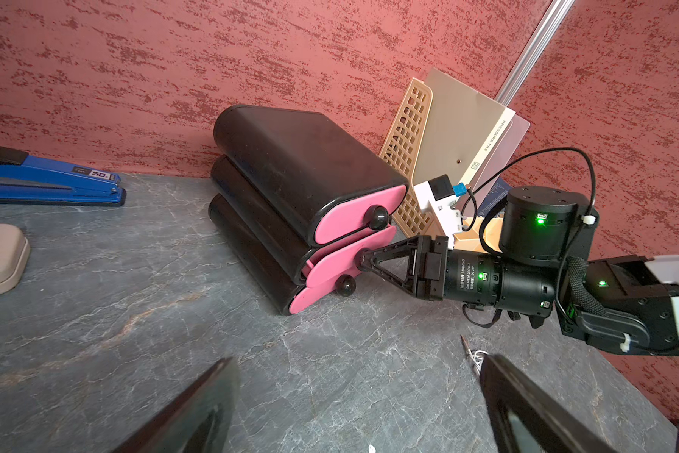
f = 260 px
Operator: How much approach distance remains between the fingertips and the round black knob at pixel [344, 283]? [cm]
Robot: 23.3
Operator: how much do we shift the wrist sideways to center the fingers on the round black knob at pixel [344, 283]
[cm]
Robot: 2.3 left
